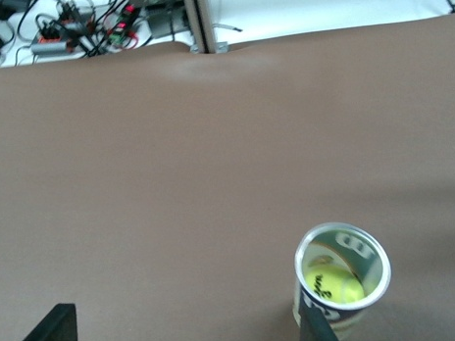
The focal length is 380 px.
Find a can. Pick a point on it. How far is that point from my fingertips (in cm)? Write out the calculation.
Where the fingertips would meet: pixel (189, 328), depth ≈ 16.4 cm
Can: pixel (337, 244), depth ≈ 35.0 cm
Ahead = object depth − fingertip depth = 35.0 − 16.4 = 18.6 cm
Right of the fingertips ≈ 12.5 cm
Down from the fingertips ≈ -0.7 cm
Distance = √(ahead² + right² + down²) = √(18.6² + 12.5² + (-0.7)²) = 22.4 cm
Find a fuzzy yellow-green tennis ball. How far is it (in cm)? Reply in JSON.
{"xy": [334, 283], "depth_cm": 35.0}
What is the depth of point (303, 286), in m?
0.33
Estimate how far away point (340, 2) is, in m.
0.82
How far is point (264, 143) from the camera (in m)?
0.66
